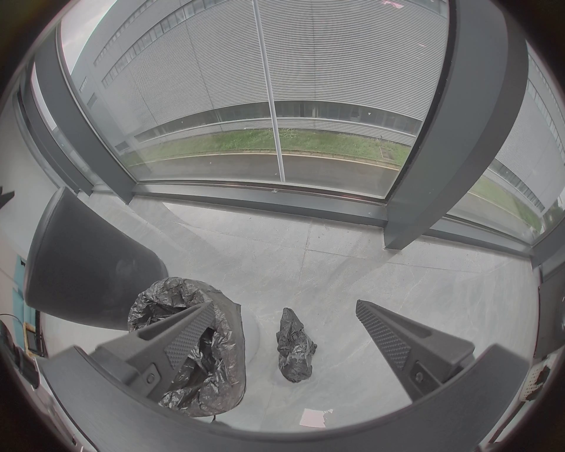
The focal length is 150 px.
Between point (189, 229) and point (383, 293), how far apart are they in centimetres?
72.3

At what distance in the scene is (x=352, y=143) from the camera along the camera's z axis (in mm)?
344

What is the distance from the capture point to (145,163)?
0.60m

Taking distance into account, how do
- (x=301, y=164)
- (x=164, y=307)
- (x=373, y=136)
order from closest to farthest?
(x=164, y=307)
(x=373, y=136)
(x=301, y=164)

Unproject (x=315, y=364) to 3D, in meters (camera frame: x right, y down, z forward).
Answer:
(0.090, 0.363, 0.312)

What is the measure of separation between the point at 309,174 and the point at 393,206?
282mm

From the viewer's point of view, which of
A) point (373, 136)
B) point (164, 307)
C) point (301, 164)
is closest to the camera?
point (164, 307)

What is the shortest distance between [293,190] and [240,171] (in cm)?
21.4

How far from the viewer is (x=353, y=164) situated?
395 millimetres

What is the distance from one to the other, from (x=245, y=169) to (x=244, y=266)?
338 mm

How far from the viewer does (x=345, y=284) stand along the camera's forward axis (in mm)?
405

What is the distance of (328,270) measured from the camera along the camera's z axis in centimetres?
42.8

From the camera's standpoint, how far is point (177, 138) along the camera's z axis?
1.490 ft

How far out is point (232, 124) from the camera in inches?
15.07

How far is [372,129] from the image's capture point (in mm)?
296

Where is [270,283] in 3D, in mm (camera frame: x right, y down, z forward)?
(-32, 168, 433)

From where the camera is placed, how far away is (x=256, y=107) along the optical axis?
0.33m

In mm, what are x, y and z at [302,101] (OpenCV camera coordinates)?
(50, -292, 291)

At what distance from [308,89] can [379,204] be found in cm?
39.9

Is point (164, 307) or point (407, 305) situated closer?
point (164, 307)

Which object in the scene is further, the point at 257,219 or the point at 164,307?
the point at 257,219

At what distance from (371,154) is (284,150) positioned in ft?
0.81
